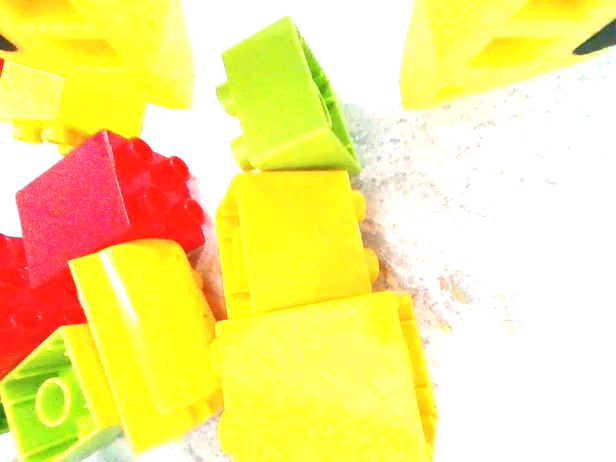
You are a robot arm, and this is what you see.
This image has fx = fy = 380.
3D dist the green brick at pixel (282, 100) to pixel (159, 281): 0.054 metres
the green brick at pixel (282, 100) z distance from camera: 0.082 metres
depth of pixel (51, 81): 0.113 metres
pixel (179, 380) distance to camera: 0.085 metres
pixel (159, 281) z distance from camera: 0.096 metres
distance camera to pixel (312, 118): 0.079 metres
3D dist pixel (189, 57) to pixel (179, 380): 0.075 metres
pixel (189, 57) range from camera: 0.090 metres
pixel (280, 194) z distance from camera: 0.086 metres
